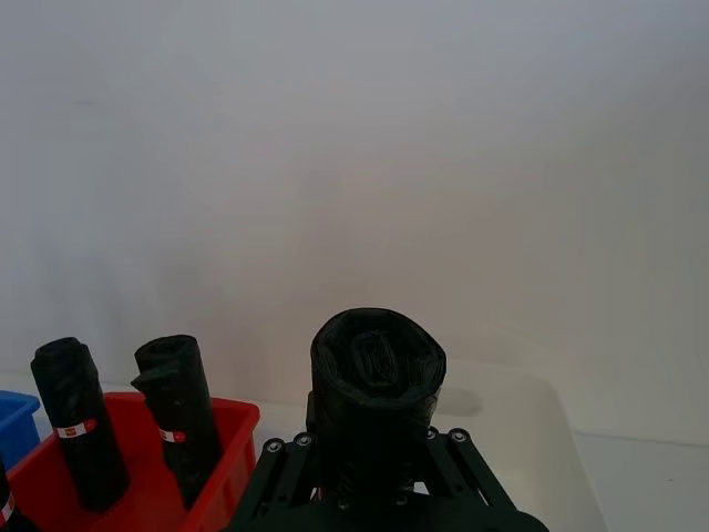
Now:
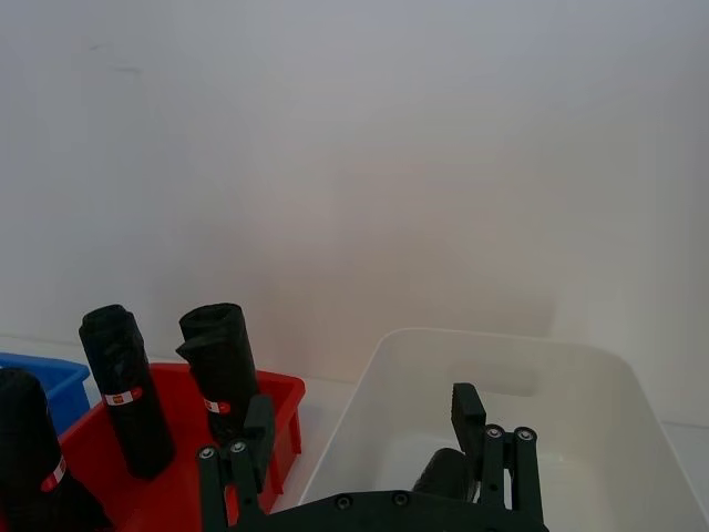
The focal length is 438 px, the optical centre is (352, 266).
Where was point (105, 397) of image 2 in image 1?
[57, 430]
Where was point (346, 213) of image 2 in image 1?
[298, 245]
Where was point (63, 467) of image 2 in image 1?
[12, 503]
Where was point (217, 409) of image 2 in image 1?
[172, 438]
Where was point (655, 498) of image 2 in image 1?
[569, 504]
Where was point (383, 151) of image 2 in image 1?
[333, 188]
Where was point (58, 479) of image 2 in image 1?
[6, 517]
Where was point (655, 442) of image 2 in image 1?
[568, 455]
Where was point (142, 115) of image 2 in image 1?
[98, 149]
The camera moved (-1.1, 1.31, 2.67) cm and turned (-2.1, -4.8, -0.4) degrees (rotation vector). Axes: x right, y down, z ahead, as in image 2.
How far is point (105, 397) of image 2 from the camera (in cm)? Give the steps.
Match in image 1: (57, 430)
Lens distortion: small
With the camera's turn undone = (57, 430) rotated by (2.1, 4.8, 0.4) degrees = (110, 402)
Disparity in x = 110 - 105 = 5 px, too small to triangulate
Estimated depth ≈ 35.9 cm
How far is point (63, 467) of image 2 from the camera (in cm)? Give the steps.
Match in image 1: (12, 503)
Lens distortion: small
With the camera's turn undone = (12, 503) rotated by (2.1, 4.8, 0.4) degrees = (71, 468)
Disparity in x = 71 - 63 = 8 px, too small to triangulate
Estimated depth ≈ 29.1 cm
